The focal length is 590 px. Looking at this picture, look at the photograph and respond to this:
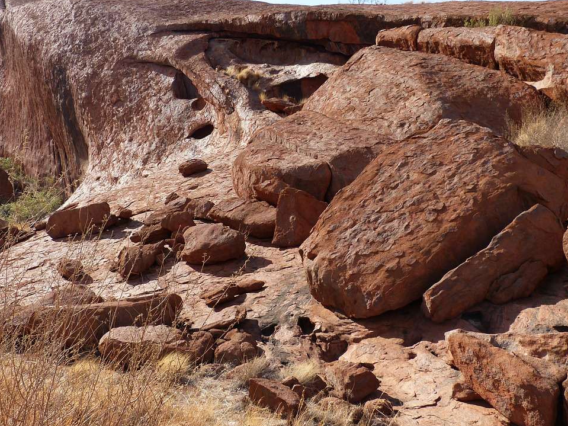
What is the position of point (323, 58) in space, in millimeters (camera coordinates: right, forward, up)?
(689, 10378, 2726)

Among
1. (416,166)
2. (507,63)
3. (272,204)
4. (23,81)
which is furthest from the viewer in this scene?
(23,81)

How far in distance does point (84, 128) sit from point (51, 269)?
6489mm

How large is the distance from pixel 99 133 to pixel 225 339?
8614 mm

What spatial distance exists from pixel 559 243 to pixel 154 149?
7770 mm

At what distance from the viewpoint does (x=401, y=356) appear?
3.82m

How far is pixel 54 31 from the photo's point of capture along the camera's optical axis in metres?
13.5

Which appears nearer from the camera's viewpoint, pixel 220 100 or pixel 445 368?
pixel 445 368

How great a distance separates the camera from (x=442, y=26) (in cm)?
842

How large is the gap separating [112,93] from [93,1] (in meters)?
3.76

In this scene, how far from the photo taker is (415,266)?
13.4ft

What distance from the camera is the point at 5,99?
16.1 m

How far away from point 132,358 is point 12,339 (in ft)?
2.02

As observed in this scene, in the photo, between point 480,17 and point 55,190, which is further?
point 55,190

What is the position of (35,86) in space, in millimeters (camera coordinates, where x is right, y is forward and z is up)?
(-6011, 13870, 3069)

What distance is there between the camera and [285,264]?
212 inches

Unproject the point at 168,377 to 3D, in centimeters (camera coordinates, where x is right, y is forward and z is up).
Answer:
(-64, 324, -90)

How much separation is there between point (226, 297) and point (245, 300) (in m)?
0.16

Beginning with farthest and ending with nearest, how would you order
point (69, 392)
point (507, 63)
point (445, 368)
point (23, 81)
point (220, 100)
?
point (23, 81)
point (220, 100)
point (507, 63)
point (445, 368)
point (69, 392)

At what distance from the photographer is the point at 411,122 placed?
6.66m

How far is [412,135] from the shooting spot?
201 inches

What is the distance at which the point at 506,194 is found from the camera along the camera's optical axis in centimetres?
427
